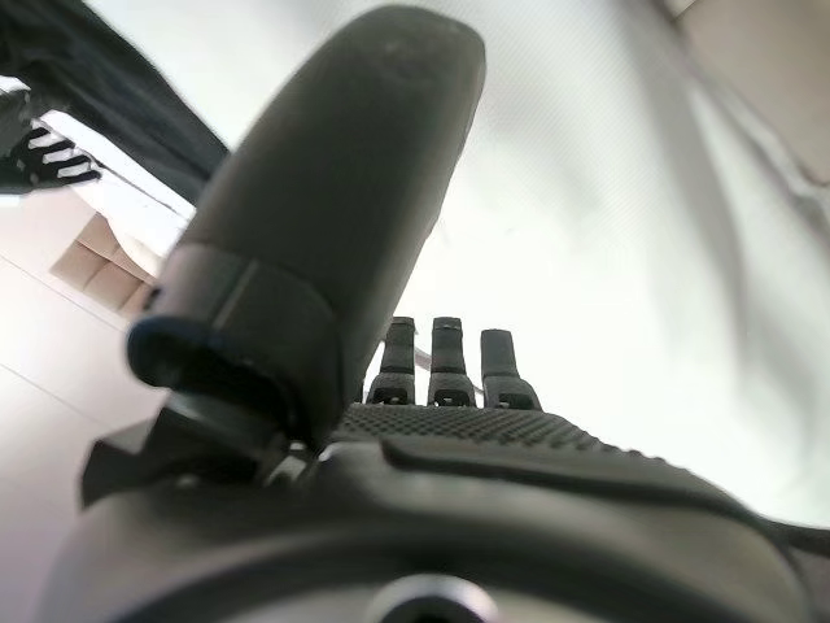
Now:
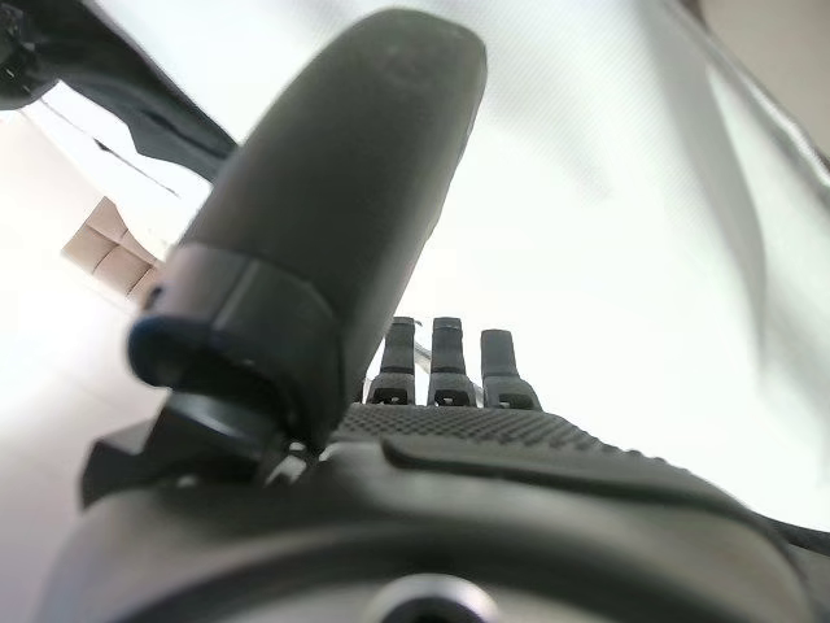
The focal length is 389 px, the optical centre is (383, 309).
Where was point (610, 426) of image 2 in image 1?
[604, 427]
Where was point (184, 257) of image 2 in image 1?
on the gripper
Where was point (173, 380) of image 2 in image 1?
on the gripper
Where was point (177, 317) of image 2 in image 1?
on the gripper
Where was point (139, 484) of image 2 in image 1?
on the gripper
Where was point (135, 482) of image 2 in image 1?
on the gripper
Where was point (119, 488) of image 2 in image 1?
on the gripper
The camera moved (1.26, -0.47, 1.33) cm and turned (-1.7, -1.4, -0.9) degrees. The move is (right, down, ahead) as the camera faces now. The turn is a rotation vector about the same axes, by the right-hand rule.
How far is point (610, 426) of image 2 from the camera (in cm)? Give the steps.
Match in image 1: (604, 427)
Lens distortion: small
With the camera's turn undone = (604, 427) rotated by (1.7, 1.4, 0.9) degrees = (613, 420)
Shift in y = 420 - 426 = -6 px, too small to triangulate
Depth ~ 61.5 cm
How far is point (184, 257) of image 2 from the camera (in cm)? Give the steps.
Match in image 1: it moves with the camera, so can't triangulate
Depth ~ 5.5 cm
